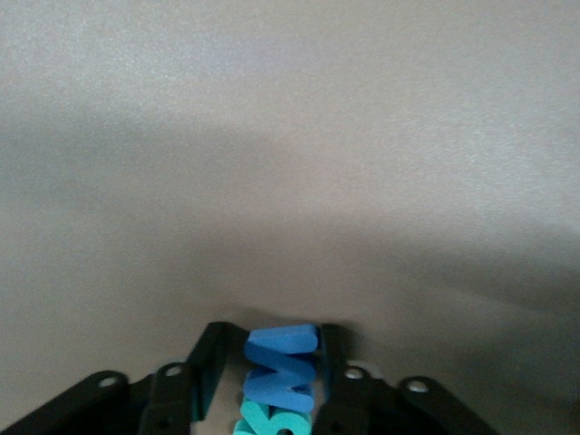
Query: is the point at 107,26 behind the teal letter seen at 273,422 depth-wise
1. No 2. Yes
Result: 1
Query: Please identify which of the point at 403,403 and the blue letter seen at 282,363 is nearest the camera.
1. the point at 403,403 2. the blue letter seen at 282,363
Result: 1
Query: From this vantage point, how far off is the point at 17,304?
1. 24.5 centimetres 2. 15.5 centimetres
Result: 2
Query: How far apart are the blue letter seen at 282,363 and the point at 104,163 in real space, point to point?
1. 5.1 centimetres 2. 11.0 centimetres
Result: 2
Query: Not the pixel distance, the real one: how far is the teal letter seen at 273,422 from the point at 107,26?
1. 17.5 centimetres 2. 37.9 centimetres 3. 82.2 centimetres 4. 178.3 centimetres
Result: 1
Query: How much distance separates the camera from the point at 170,259?
1. 8.1 centimetres 2. 14.9 centimetres
Result: 2
